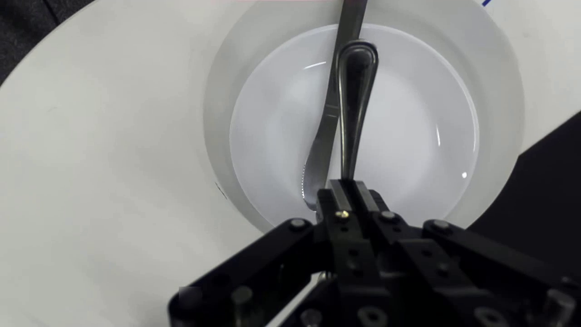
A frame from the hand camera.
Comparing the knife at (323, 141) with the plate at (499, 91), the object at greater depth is the knife.
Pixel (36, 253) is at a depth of 441 millimetres.
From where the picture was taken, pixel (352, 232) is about 119 millimetres away.
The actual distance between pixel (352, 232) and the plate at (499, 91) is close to 173 millimetres.
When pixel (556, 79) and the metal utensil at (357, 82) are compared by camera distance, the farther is pixel (556, 79).
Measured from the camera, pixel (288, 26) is 244 millimetres away.
